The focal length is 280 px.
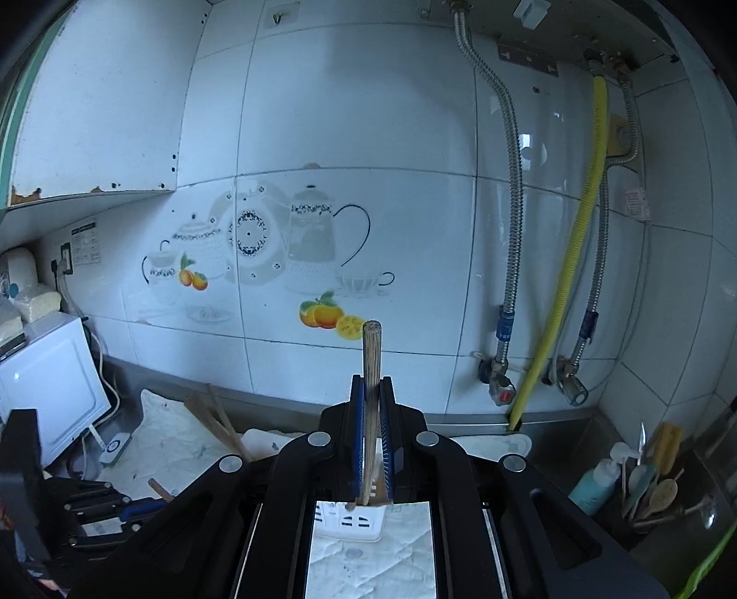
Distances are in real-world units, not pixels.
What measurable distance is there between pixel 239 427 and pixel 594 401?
26.65 inches

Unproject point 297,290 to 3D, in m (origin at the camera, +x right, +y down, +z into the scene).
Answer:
(-0.098, -0.031, 0.388)

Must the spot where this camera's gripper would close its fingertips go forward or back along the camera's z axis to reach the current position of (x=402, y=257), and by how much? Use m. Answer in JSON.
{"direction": "forward", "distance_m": 0.229}

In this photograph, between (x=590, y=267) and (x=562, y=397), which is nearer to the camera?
(x=590, y=267)

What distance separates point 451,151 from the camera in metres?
0.306

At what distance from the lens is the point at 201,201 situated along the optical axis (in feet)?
1.166

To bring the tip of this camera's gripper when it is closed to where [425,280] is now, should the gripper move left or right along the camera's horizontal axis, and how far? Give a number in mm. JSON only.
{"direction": "right", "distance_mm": 75}

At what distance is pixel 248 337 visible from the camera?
0.422 meters

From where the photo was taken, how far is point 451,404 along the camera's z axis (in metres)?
0.424

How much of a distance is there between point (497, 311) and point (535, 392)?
168 mm

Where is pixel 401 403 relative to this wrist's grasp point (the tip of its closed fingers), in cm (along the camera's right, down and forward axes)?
(5.2, 10.7, 30.2)

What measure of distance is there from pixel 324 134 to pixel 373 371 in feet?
1.081

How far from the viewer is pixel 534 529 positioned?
39mm

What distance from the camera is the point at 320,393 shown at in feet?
1.451

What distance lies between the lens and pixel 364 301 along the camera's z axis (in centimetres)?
38.3

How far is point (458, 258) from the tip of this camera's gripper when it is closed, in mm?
272

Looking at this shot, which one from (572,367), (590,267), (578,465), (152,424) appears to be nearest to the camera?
(590,267)

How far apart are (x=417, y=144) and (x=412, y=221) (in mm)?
102

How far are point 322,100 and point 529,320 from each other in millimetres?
422

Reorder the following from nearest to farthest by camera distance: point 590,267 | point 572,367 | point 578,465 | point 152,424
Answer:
1. point 590,267
2. point 572,367
3. point 578,465
4. point 152,424

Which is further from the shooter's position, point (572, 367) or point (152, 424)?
point (152, 424)

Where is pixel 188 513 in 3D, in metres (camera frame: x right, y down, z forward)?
(-0.042, 0.047, 0.044)

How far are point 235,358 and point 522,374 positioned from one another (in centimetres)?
47.0

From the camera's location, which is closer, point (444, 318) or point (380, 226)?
point (380, 226)

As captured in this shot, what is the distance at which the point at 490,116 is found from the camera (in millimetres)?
281

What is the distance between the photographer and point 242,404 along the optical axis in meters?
0.439

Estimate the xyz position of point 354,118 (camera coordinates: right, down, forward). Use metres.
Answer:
(-0.016, -0.250, 0.303)
